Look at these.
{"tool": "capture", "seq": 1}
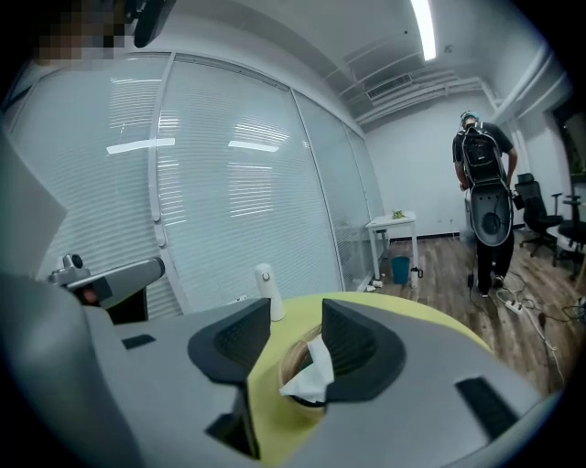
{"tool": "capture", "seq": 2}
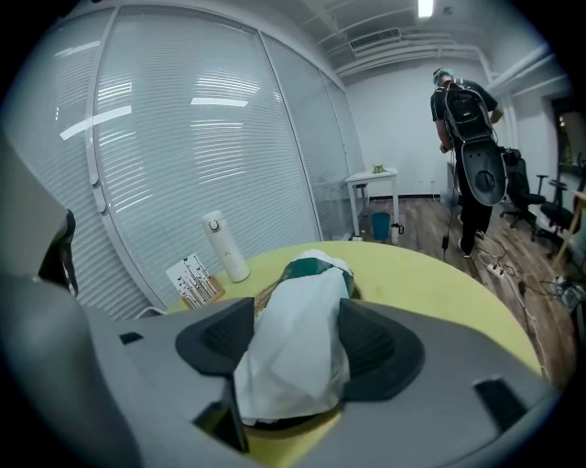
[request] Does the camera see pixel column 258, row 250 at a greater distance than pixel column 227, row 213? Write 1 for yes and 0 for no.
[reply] 1
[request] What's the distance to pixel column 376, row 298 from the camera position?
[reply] 7.5 inches.
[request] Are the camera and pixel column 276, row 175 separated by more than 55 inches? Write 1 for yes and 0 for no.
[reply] 0
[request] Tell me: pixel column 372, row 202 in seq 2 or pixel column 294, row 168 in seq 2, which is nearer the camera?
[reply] Pixel column 294, row 168 in seq 2.
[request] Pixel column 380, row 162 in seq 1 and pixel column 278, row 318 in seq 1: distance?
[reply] 117.6 inches.
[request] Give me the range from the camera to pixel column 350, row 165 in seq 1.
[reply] 60.4 inches.
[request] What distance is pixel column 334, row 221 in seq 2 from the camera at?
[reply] 51.3 inches.
